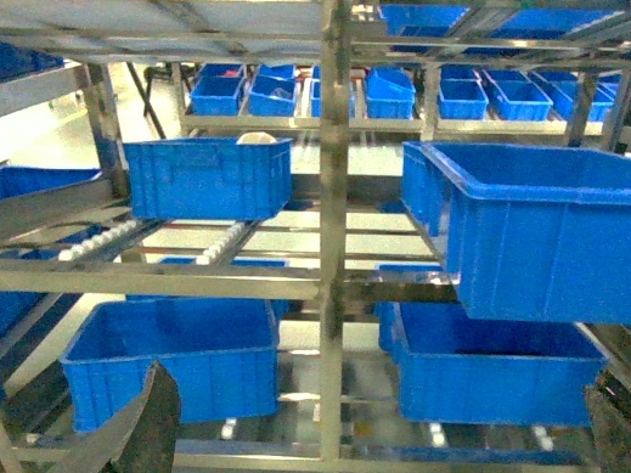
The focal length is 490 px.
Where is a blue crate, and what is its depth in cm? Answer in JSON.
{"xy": [214, 179], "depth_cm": 101.9}
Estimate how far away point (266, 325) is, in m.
1.278
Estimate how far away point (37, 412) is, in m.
1.074
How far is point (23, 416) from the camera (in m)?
1.040
